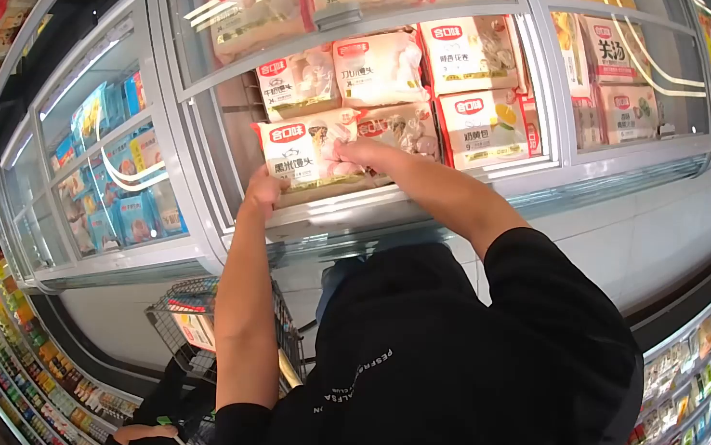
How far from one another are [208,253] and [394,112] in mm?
563

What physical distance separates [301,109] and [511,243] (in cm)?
61.9

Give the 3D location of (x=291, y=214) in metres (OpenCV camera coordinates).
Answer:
(-0.122, -0.015, 0.552)

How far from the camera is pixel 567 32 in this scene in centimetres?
48.6

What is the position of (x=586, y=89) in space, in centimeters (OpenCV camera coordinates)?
(61.8, -34.3, 54.1)

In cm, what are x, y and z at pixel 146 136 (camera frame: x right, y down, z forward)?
(-78.8, -32.3, 87.9)

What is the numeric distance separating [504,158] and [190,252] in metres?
0.816

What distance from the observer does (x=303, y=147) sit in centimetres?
60.0

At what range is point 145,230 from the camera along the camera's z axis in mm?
970

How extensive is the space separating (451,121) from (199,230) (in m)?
0.651

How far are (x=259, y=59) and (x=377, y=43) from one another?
12.74 inches

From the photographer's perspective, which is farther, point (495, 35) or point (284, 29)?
point (495, 35)

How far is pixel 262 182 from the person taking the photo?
21.05 inches

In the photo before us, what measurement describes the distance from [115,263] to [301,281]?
121.8 cm

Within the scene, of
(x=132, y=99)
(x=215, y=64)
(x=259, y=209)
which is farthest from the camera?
(x=132, y=99)

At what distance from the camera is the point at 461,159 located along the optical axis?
71.3cm

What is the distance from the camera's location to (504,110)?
2.143ft

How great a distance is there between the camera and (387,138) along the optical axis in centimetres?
73.5

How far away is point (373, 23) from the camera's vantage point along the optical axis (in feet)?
1.325

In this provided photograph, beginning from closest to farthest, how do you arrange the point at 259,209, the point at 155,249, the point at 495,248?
the point at 495,248 → the point at 259,209 → the point at 155,249

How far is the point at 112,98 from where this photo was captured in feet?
2.368

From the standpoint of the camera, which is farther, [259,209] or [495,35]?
[495,35]

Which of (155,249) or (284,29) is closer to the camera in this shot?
(284,29)
